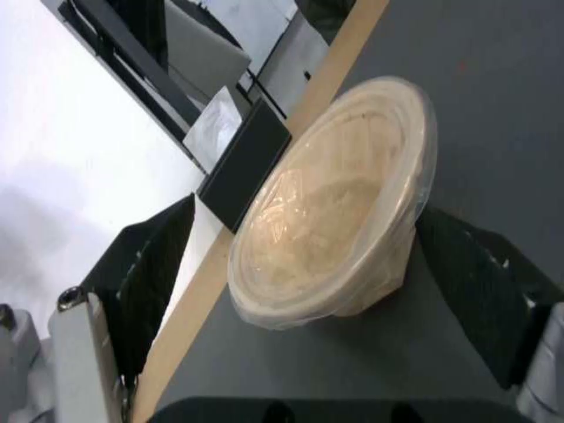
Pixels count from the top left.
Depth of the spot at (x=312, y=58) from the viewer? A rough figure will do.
2.92 m.
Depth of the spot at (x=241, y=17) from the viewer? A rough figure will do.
2.57 m.
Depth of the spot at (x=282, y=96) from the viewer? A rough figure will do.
2.88 m.
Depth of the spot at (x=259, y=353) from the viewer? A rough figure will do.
0.28 m.
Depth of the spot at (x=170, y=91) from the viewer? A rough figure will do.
0.77 m.
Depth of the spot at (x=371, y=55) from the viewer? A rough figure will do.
0.44 m.
